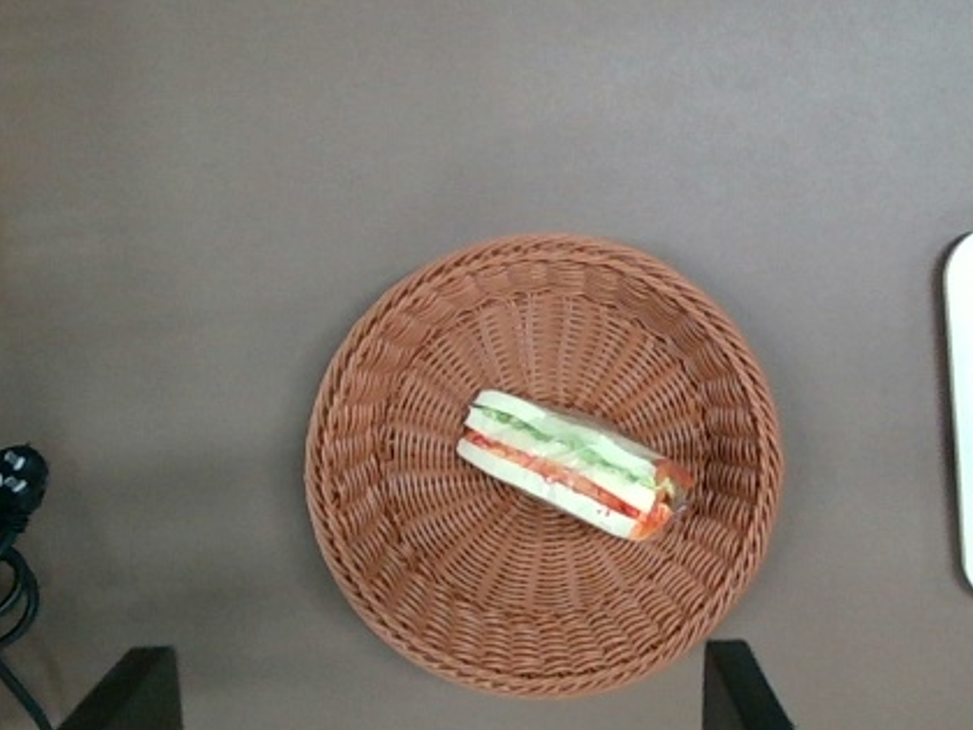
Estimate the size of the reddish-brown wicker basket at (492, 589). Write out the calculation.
Actual size ≈ 29.4 cm
Edge pixels: (306, 464), (781, 464)
Size in pixels = 781 − 306 = 475 px
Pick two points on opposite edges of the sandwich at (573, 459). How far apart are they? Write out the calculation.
Actual size ≈ 5.2 cm
Edge pixels: (553, 503), (592, 422)
Size in pixels = √((592 − 553)² + (503 − 422)²) = 90 px
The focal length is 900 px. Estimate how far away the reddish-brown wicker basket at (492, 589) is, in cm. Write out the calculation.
Depth = focal length × actual size / size in pixels = 900 × 29.4 / 475 = 55.7 cm
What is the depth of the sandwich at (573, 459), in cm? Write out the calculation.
Depth = focal length × actual size / size in pixels = 900 × 5.2 / 90 = 52.0 cm
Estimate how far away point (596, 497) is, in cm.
49.9
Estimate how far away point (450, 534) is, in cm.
59.9
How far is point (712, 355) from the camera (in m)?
0.56
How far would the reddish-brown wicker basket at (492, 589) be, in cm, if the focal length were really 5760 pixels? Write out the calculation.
Depth = focal length × actual size / size in pixels = 5760 × 29.4 / 475 = 356.5 cm
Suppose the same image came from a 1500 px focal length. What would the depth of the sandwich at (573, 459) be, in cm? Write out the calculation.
Depth = focal length × actual size / size in pixels = 1500 × 5.2 / 90 = 86.7 cm
